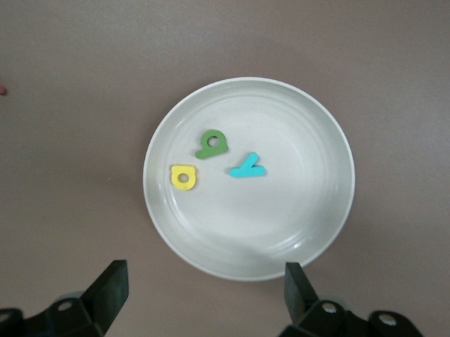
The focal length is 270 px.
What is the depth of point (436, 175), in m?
0.269
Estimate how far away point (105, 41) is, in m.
0.260
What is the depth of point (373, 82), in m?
0.254
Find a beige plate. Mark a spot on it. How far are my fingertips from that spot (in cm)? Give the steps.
Where the fingertips would meet: at (208, 268), depth ≈ 16.4 cm
Beige plate: at (316, 232), depth ≈ 27.3 cm
Forward = object depth − fingertip depth = 27.3 − 16.4 = 10.9 cm
Right of the fingertips ≈ 10.1 cm
Down from the fingertips ≈ 0.3 cm
Straight-line distance = √(forward² + right² + down²) = √(10.9² + 10.1² + 0.3²) = 14.9 cm
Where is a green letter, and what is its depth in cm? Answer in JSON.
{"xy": [211, 143], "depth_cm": 26.9}
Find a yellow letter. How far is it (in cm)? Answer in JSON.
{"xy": [183, 177], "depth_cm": 27.6}
